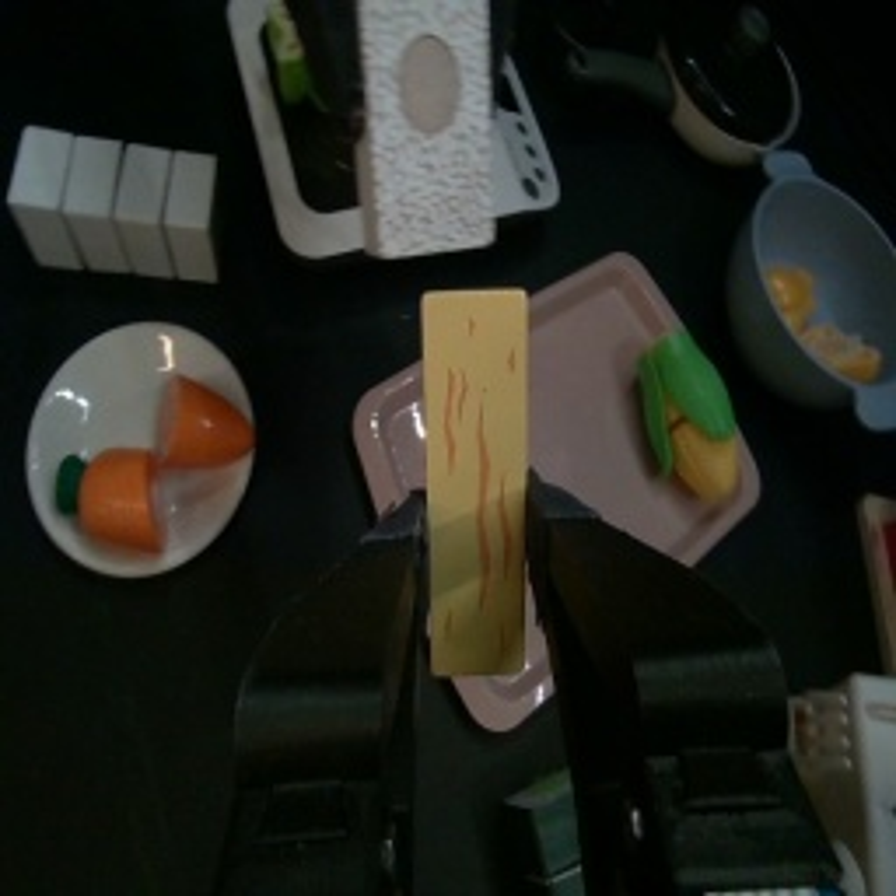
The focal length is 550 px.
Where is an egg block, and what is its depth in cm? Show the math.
Pixel: (428, 138)
Opposite edges: (364, 129), (490, 127)
Size in pixels = √((490 - 364)² + (129 - 127)²) = 126 px
Actual size ≈ 3.9 cm
Depth = focal length × actual size / size in pixels = 550 × 3.9 / 126 = 17.0 cm
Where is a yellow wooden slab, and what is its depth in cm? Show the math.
Pixel: (474, 474)
Opposite edges: (428, 483), (526, 483)
Size in pixels = 526 - 428 = 98 px
Actual size ≈ 2.3 cm
Depth = focal length × actual size / size in pixels = 550 × 2.3 / 98 = 12.9 cm
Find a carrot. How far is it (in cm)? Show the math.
Pixel: (148, 474)
Opposite edges: (57, 500), (152, 500)
Size in pixels = 152 - 57 = 95 px
Actual size ≈ 4.6 cm
Depth = focal length × actual size / size in pixels = 550 × 4.6 / 95 = 26.6 cm
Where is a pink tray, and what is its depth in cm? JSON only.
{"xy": [579, 390], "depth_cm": 36.7}
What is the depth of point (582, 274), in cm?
38.8
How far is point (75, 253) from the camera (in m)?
0.304
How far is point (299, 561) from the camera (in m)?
0.289
